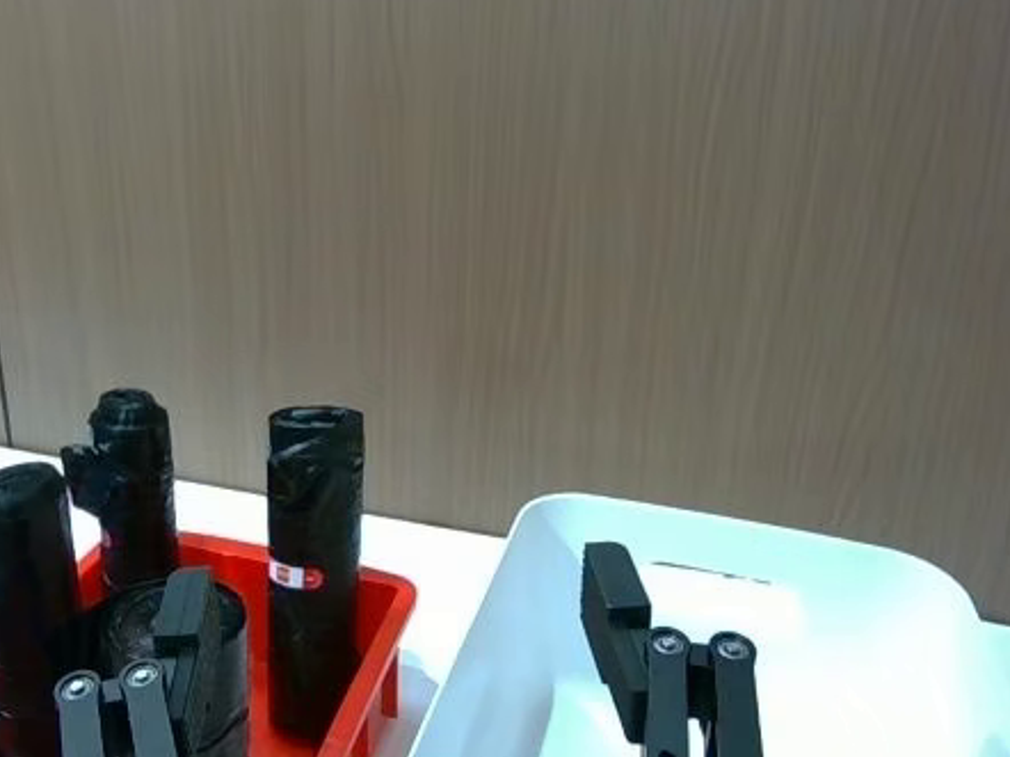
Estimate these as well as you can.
**Question:** From end to end, how long is the black roll near (316,465)?
Options: 28.6 centimetres | 5.2 centimetres | 9.2 centimetres | 16.3 centimetres
**Answer:** 16.3 centimetres

**Question:** Quick check: the black roll near (316,465) wider than 8 centimetres?
Options: Yes | No
**Answer:** No

**Question:** distance from camera to the black roll near (316,465)?
Options: 86.5 centimetres | 59.6 centimetres | 41.0 centimetres | 28.3 centimetres
**Answer:** 41.0 centimetres

